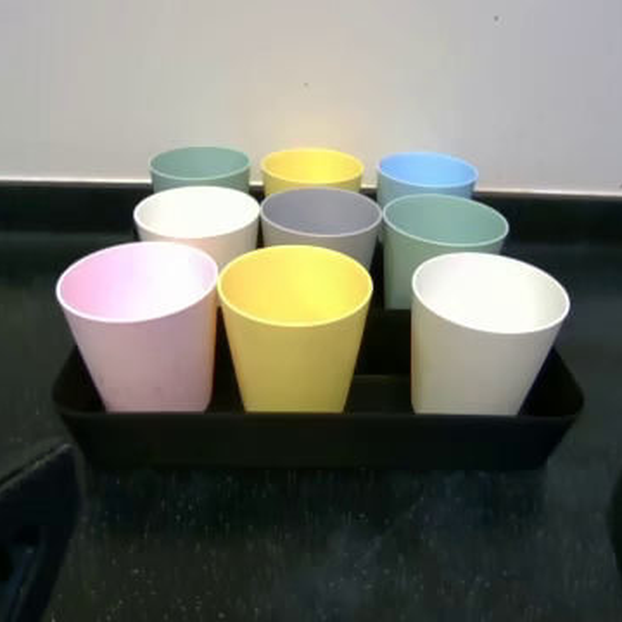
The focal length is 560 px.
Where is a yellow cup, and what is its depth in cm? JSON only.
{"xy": [294, 287], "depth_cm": 30.2}
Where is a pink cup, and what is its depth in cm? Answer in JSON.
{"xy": [137, 291], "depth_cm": 29.2}
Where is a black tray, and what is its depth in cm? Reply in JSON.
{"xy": [379, 434], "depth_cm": 26.9}
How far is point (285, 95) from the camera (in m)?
0.443
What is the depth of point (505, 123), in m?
0.460
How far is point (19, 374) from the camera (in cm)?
34.4
